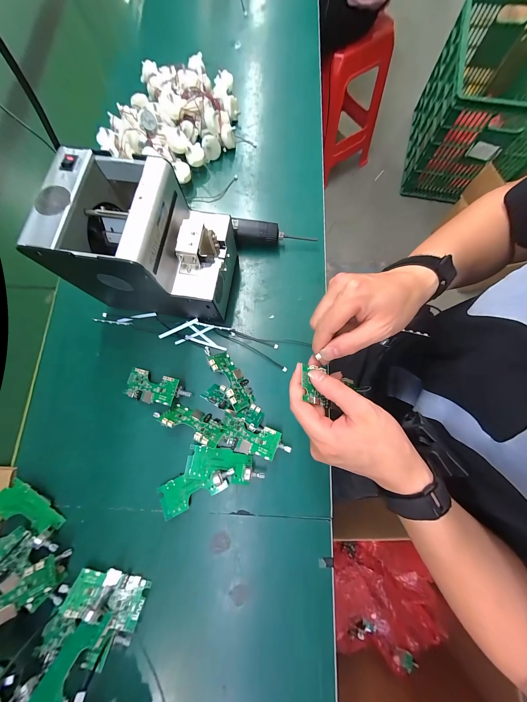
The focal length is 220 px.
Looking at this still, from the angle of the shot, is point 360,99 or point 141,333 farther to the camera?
point 360,99

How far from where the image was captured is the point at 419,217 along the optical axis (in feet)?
3.999

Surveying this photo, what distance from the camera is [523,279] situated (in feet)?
0.625

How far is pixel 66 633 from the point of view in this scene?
0.251 meters

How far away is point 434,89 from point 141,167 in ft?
5.447

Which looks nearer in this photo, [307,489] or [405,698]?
[307,489]

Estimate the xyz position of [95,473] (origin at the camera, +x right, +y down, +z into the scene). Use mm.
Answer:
(-236, 172, 314)

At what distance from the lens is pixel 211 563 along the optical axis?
0.918 feet

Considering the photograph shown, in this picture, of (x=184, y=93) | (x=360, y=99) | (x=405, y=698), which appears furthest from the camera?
(x=360, y=99)

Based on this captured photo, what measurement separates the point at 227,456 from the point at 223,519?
7.8 centimetres

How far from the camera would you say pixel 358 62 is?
859mm

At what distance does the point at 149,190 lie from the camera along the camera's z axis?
0.225 meters

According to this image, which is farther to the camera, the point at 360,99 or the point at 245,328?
the point at 360,99

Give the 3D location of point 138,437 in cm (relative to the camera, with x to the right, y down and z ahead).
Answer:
(-18.4, 12.8, 33.0)

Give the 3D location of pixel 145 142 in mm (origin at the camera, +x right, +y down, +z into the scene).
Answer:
(-193, -341, 366)

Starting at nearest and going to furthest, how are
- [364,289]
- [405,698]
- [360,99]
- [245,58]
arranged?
[364,289] → [245,58] → [405,698] → [360,99]

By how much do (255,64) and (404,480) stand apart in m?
0.784

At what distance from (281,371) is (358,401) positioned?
13.7 cm

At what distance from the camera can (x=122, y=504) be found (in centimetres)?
29.9

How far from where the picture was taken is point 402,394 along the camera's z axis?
34.7cm

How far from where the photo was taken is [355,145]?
115.9 centimetres

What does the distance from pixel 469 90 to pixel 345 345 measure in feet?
6.622

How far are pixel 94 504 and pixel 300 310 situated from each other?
0.394 metres
